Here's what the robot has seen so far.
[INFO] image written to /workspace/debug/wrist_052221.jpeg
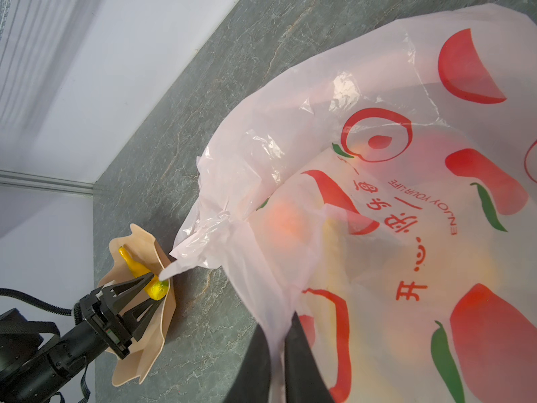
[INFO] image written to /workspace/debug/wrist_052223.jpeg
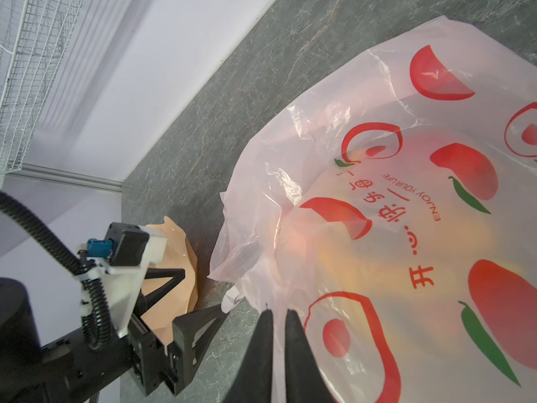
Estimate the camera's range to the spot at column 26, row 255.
Estimated at 0.666 metres.
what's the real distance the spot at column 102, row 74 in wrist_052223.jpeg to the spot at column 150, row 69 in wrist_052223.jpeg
It's about 0.107 metres.
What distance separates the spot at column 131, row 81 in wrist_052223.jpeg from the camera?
That's 0.571 metres.
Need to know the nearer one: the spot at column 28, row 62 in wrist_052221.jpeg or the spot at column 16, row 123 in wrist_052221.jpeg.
The spot at column 28, row 62 in wrist_052221.jpeg is closer.
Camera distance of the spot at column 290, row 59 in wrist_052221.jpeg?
About 0.335 metres.
